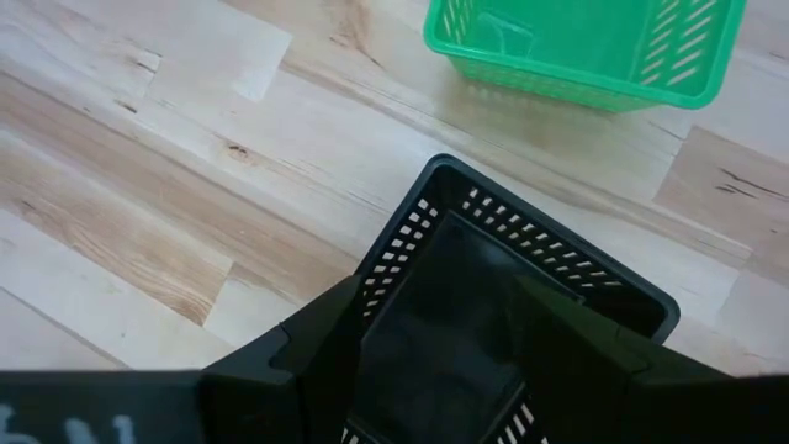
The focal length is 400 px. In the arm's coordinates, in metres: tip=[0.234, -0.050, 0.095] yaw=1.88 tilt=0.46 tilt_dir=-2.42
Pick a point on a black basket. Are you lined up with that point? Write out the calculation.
Black basket: at (493, 290)
Going straight down, the gripper lands at: (457, 271)
Error right in the image ≈ 0.019 m
Error up in the image ≈ -0.009 m
Image right, in the arm's axes = (cos(yaw), sin(yaw)) = (cos(1.88), sin(1.88)) = (-0.304, 0.953)
Image up, in the arm's axes = (-sin(yaw), cos(yaw)) = (-0.953, -0.304)
Move = error right * image right + error up * image up = 0.019 * (-0.304, 0.953) + (-0.009) * (-0.953, -0.304) = (0.003, 0.021) m
Goal = tip + move = (0.234, -0.050) + (0.003, 0.021) = (0.237, -0.029) m
Distance to move = sqrt(0.003^2 + 0.021^2) = 0.021 m
Lined up (within 0.02 m)? 0.021 >= 0.02, so no
